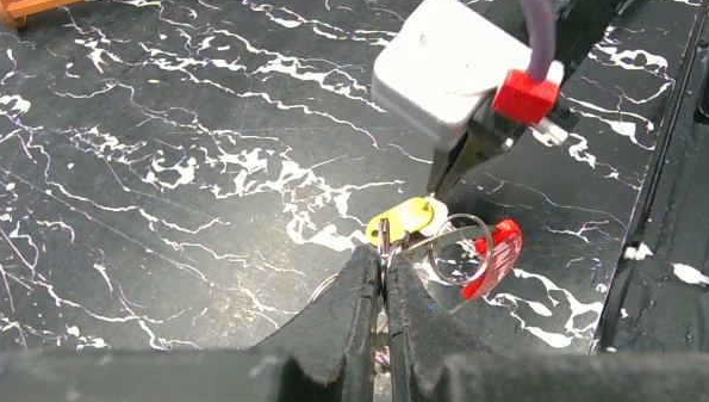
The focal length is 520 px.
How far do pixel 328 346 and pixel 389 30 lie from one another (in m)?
0.432

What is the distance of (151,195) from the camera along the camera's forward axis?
0.407 metres

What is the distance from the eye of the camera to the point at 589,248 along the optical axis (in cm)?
33.3

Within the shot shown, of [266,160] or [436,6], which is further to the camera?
[266,160]

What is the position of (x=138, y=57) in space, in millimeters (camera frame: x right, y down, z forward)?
(-201, -134, 494)

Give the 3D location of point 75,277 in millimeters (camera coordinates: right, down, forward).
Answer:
(-197, 54, 378)

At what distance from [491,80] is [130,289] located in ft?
0.961

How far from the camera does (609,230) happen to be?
33.8 cm

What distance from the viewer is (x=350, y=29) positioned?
476 mm

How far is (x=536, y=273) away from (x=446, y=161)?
9.8 cm

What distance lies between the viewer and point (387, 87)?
0.630 feet

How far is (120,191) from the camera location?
0.413 m

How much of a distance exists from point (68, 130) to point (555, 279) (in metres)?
0.412

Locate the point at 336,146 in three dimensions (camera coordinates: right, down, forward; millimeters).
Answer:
(-13, -43, 407)

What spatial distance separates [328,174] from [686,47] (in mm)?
321

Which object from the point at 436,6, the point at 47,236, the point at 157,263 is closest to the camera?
the point at 436,6

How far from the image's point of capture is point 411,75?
18.5 centimetres

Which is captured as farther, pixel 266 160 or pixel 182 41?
pixel 182 41

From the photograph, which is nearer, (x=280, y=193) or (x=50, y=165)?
(x=280, y=193)

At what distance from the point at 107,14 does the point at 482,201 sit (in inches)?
16.77

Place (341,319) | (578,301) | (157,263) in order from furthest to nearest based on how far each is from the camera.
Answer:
(157,263) > (578,301) > (341,319)

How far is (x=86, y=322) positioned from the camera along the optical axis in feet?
1.173

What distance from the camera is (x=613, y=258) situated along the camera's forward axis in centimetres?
32.7
